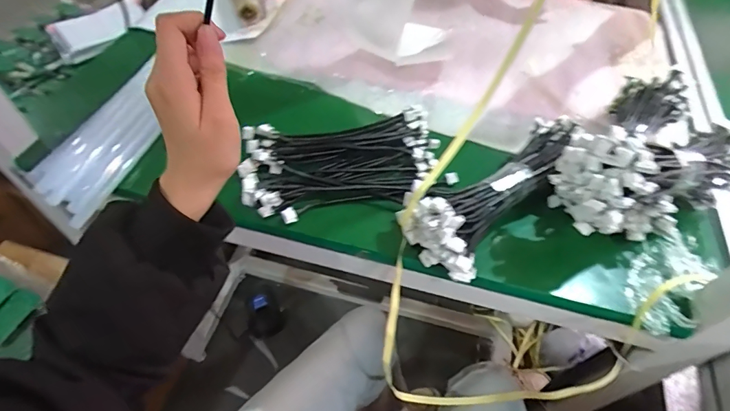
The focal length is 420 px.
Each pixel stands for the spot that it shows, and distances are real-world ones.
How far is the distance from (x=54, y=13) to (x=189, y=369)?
1009 mm

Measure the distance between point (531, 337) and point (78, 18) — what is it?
1.424 metres

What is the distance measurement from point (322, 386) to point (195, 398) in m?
0.637

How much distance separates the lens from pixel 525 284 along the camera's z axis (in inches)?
16.04

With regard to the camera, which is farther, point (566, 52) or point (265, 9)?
point (265, 9)

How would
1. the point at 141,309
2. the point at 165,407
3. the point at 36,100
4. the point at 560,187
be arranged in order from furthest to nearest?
the point at 165,407 → the point at 36,100 → the point at 560,187 → the point at 141,309

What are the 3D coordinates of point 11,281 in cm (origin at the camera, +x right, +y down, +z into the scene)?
(-75.7, 16.2, 89.4)

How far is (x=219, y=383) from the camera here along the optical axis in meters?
1.034

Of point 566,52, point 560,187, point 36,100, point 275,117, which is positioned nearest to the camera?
point 560,187

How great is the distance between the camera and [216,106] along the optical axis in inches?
10.41

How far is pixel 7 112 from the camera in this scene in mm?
430

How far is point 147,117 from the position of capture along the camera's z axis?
505 millimetres

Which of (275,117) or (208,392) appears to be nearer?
(275,117)

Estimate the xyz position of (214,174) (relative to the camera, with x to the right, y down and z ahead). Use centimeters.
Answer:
(-10.4, -2.2, 28.9)

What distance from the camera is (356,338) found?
2.010 ft

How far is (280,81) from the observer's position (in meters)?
0.557

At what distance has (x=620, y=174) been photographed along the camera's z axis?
1.104 ft

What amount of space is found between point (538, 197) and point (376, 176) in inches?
7.05

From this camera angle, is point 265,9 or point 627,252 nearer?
point 627,252

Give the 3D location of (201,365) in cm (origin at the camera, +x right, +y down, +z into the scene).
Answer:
(-41.6, 40.7, 105.9)

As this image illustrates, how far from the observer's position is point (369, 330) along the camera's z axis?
0.631 metres

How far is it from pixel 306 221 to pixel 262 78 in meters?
0.245

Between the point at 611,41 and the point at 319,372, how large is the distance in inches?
25.96
